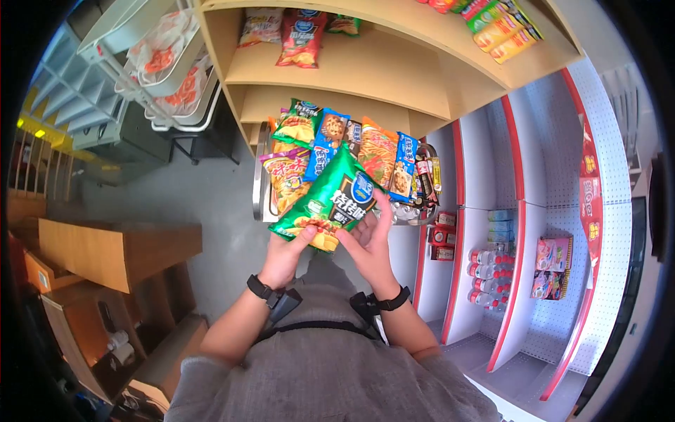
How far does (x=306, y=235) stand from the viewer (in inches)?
13.51

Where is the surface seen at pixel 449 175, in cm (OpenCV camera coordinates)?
(65.4, -18.6, 112.3)

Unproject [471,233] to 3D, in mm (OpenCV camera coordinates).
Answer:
(624, 121, 855)

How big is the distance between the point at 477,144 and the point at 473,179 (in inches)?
7.89

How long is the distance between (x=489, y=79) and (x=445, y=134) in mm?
541

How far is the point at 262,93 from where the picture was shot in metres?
0.841

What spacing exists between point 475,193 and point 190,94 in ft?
4.263

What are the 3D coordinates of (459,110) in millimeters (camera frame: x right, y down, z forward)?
(476, -375, 680)

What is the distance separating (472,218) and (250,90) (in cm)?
118.9

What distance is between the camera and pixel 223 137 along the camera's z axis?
1.039 metres

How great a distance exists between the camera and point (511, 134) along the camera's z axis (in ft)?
1.910

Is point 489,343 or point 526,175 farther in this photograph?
point 489,343

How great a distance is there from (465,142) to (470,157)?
0.077 metres

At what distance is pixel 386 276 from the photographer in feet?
1.191

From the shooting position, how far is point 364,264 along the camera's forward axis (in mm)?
355

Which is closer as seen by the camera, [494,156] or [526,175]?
[526,175]

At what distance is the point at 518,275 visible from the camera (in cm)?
53.5

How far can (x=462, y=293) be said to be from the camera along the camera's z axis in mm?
840

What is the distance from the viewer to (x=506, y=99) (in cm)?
58.0

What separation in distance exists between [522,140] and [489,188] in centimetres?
38.9
